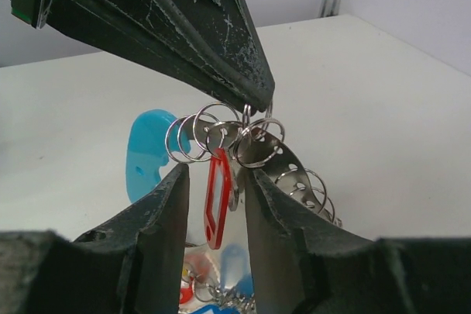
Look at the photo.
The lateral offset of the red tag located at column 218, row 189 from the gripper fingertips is 0.001m to the right.
